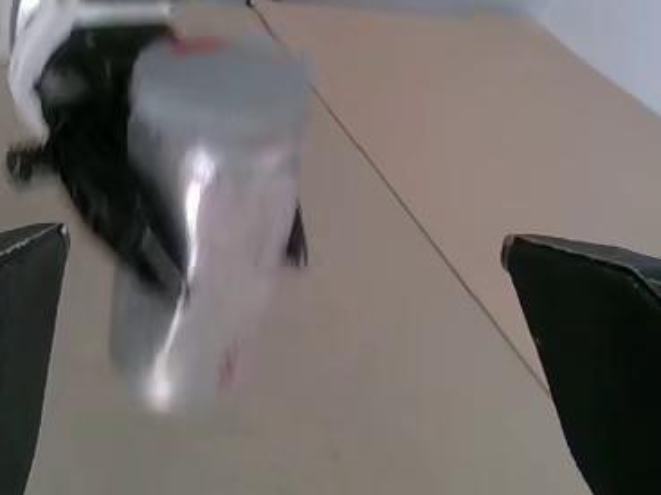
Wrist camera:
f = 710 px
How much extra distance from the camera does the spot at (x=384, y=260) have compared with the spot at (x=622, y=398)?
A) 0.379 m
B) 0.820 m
A
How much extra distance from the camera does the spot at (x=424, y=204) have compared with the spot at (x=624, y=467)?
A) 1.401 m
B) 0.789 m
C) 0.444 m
C
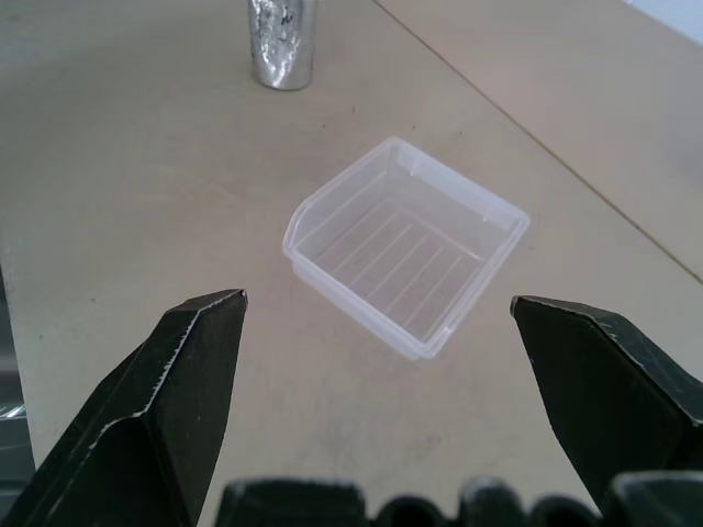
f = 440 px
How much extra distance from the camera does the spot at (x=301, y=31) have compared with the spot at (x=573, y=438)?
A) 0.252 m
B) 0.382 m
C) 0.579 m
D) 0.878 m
A
